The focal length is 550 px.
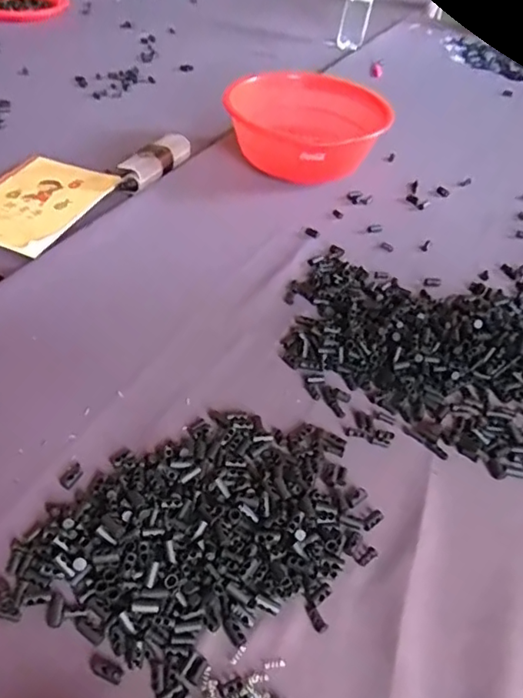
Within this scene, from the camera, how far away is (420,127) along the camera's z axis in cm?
105.5

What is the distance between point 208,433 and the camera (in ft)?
1.552

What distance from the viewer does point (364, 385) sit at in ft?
1.793

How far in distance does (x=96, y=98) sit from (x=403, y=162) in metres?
0.583

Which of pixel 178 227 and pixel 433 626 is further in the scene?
pixel 178 227

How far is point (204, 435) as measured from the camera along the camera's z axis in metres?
0.471

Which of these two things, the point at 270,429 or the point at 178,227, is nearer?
the point at 270,429

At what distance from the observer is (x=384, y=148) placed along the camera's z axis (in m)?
0.966

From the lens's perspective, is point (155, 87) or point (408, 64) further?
point (408, 64)

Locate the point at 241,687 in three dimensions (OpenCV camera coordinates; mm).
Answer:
(-12, 215, 334)

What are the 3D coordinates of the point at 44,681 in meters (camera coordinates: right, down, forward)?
(-0.135, 0.206, 0.321)

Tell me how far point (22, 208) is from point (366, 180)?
0.502m

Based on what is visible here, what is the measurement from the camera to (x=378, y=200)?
83.2 centimetres

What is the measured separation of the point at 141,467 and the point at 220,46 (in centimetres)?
126.5

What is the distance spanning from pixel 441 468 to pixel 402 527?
77 millimetres

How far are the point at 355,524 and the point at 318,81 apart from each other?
28.16 inches

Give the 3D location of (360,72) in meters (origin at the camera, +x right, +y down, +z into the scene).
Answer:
(0.230, -0.646, 1.372)

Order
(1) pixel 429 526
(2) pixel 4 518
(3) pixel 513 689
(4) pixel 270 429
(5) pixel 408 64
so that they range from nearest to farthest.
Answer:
(3) pixel 513 689 < (2) pixel 4 518 < (1) pixel 429 526 < (4) pixel 270 429 < (5) pixel 408 64

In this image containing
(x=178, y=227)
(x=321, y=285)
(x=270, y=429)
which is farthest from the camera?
(x=178, y=227)

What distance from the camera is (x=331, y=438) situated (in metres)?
0.492

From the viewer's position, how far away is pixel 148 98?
3.648 ft

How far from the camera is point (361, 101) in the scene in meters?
0.891

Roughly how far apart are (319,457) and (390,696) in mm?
187
